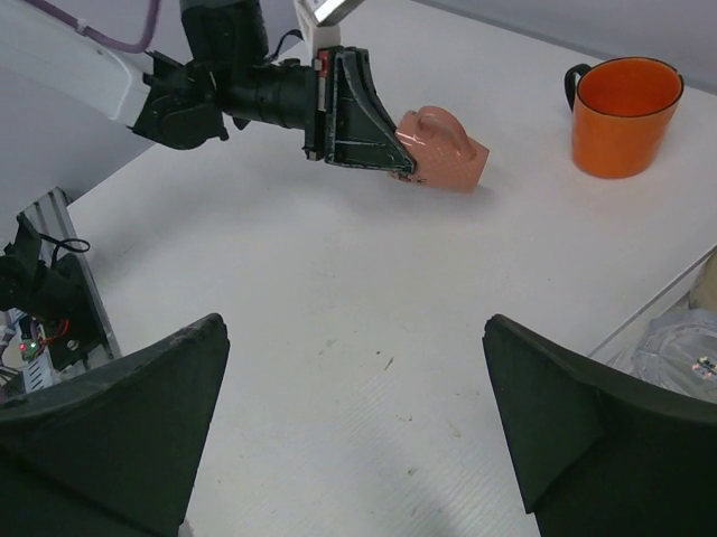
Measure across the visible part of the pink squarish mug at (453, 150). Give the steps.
True size ≈ 8.3 cm
Opposite edges: (399, 139), (486, 158)
Size in the image = √((486 − 399)² + (158 − 139)²) = 89 px
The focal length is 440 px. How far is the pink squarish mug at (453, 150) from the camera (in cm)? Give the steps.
Distance = focal length × true size / size in the image = 440 × 8.3 / 89 = 41.0 cm
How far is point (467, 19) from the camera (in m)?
0.69
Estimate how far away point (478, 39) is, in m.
0.66
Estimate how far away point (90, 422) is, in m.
0.07
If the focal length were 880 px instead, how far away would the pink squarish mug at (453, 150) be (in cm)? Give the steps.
Distance = focal length × true size / size in the image = 880 × 8.3 / 89 = 82.1 cm
